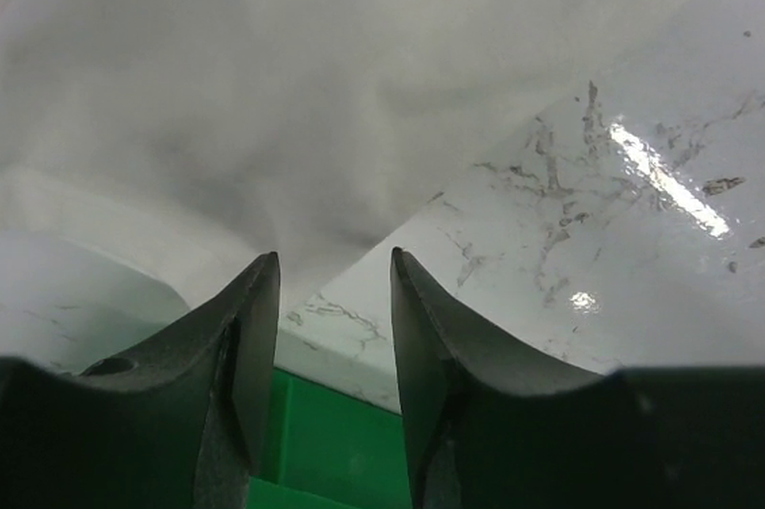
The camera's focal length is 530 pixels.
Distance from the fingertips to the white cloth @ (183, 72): 6.4 centimeters.
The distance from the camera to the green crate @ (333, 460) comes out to 20.0 centimeters.
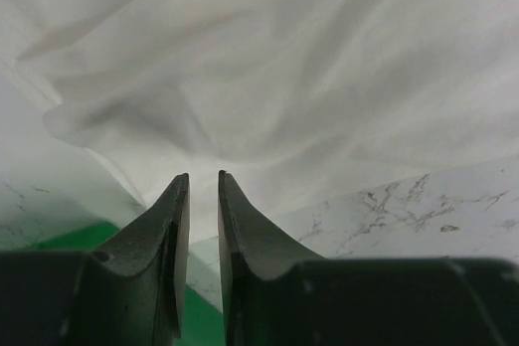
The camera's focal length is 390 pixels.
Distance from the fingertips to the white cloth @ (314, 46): 6.4 centimeters.
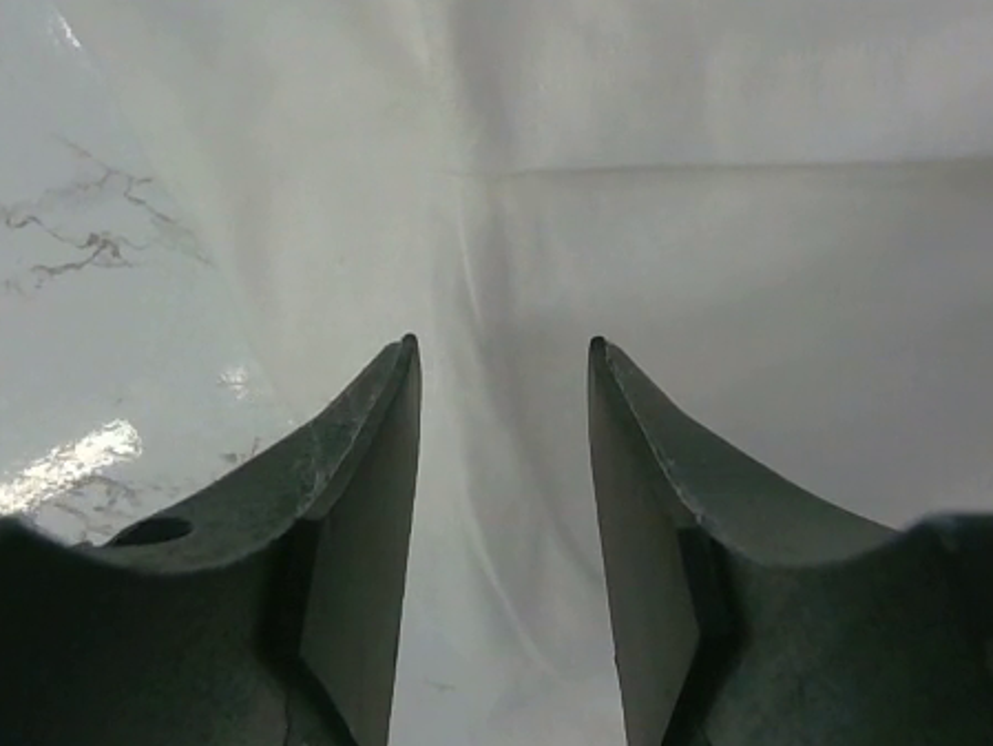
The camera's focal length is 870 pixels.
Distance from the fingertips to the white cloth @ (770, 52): 8.6 centimeters.
